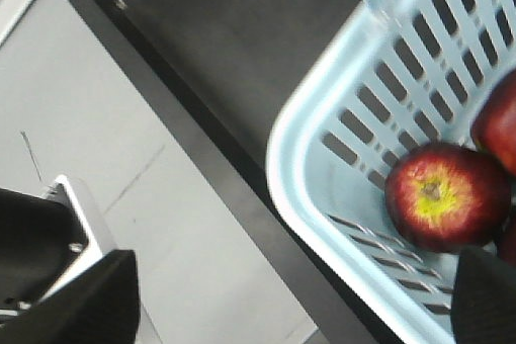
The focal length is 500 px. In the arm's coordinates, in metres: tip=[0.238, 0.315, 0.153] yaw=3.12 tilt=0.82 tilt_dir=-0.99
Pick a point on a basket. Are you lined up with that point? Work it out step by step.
Basket: at (471, 4)
Where the gripper would land if lowered vertically: (489, 302)
Gap right in the image ~ 0.019 m, after correcting for the viewing angle (in raw pixels, the point is left of the landing spot)
Gap up in the image ~ 0.170 m
Image right, in the arm's axes = (cos(yaw), sin(yaw)) = (cos(3.12), sin(3.12)) = (-1.000, 0.022)
Image up, in the arm's axes = (-sin(yaw), cos(yaw)) = (-0.022, -1.000)
Move = gap right * image right + gap up * image up = 0.019 * (-1.000, 0.022) + 0.170 * (-0.022, -1.000) = (-0.023, -0.170) m
Target = tip + move = (0.238, 0.315) + (-0.023, -0.170) = (0.215, 0.145) m
Length of the move = sqrt((-0.023)**2 + (-0.170)**2) = 0.172 m
Lined up (within 0.02 m)? 0.172 >= 0.02, so no
